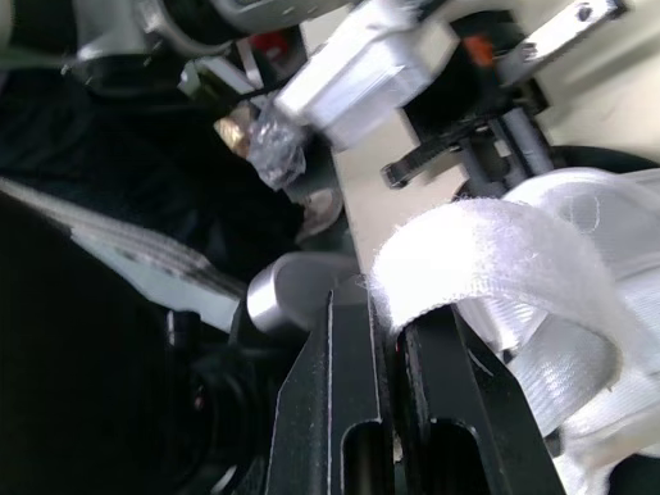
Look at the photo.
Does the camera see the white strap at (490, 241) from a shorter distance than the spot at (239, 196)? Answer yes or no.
Yes
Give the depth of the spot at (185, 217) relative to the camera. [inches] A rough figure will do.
Maybe 32 inches.
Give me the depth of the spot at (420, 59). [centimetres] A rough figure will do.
I'd estimate 14 centimetres.
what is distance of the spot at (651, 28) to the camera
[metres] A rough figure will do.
The spot at (651, 28) sits about 0.23 metres away.
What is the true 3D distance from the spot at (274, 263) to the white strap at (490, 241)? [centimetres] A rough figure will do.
Straight line: 38 centimetres.
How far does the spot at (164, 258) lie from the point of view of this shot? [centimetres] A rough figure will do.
81 centimetres from the camera.
